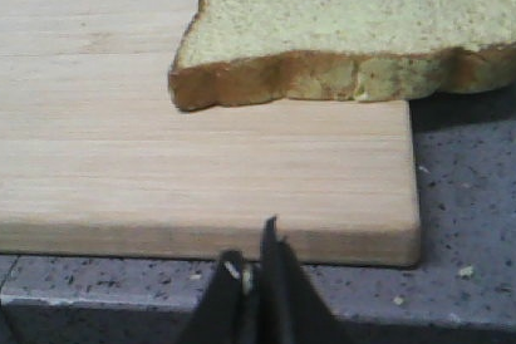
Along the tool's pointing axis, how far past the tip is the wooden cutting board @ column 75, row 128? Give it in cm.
12.3
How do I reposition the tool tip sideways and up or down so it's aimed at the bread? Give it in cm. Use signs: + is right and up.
[+3.9, +2.5]
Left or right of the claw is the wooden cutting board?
left
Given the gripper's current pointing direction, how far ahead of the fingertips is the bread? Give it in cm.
15.4
